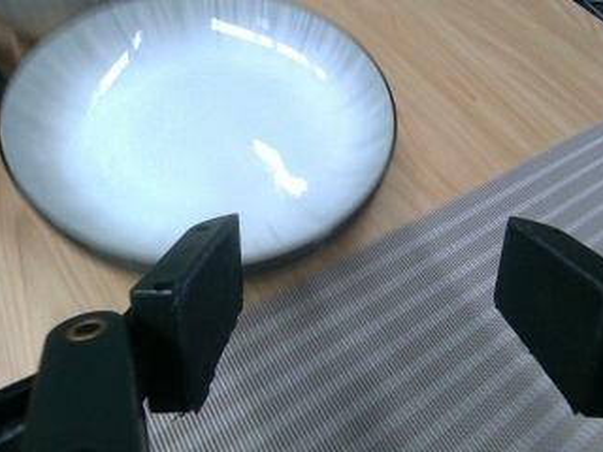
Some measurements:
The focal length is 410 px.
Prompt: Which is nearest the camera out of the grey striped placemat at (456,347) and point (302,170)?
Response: the grey striped placemat at (456,347)

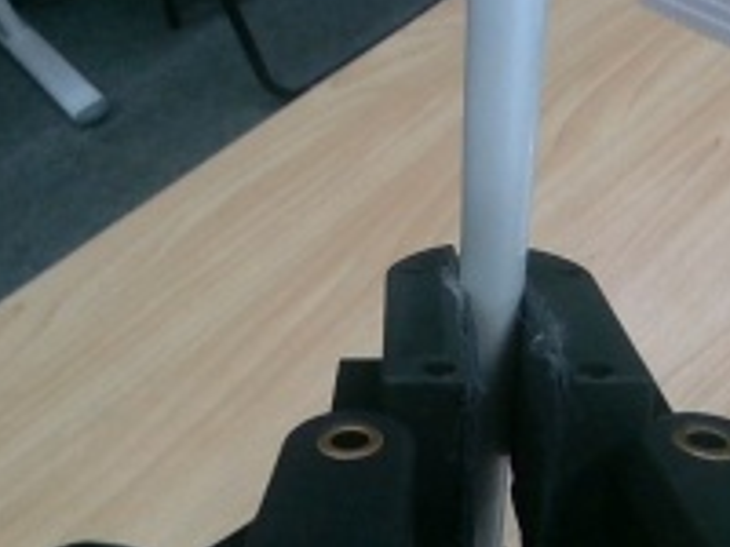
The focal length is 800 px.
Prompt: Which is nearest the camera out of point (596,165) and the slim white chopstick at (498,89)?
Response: the slim white chopstick at (498,89)

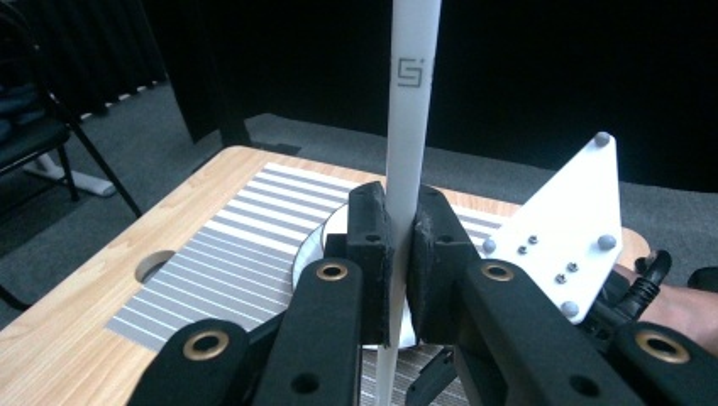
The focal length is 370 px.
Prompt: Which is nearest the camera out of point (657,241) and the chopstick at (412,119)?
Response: the chopstick at (412,119)

